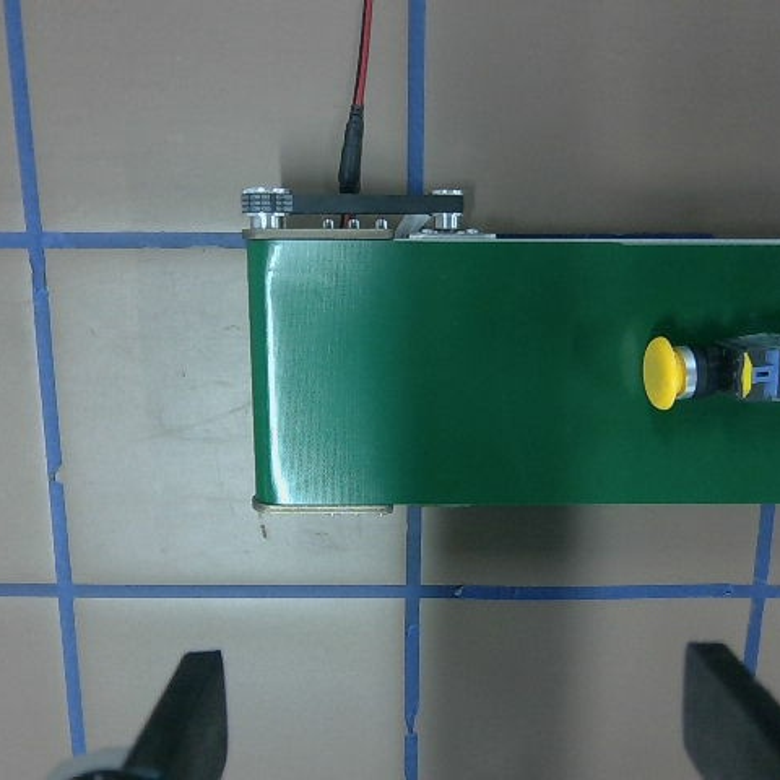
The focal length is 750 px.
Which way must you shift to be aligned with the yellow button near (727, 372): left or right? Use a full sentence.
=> For alignment with the yellow button near (727, 372), the direction of travel is right.
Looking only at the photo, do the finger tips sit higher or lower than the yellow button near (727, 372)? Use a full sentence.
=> The finger tips are lower in the photo.
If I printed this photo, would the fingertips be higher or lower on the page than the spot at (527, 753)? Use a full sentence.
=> The fingertips are higher in the photo.
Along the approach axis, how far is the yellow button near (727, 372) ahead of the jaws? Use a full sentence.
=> The forward offset of the yellow button near (727, 372) from the gripper's fingertips along the tool axis is 23.9 cm.
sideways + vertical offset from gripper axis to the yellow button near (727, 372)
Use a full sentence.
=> In the gripper's own frame, pointing the fingers straight at the yellow button near (727, 372) calls for a shift of 16.1 cm right and 4.1 cm up.
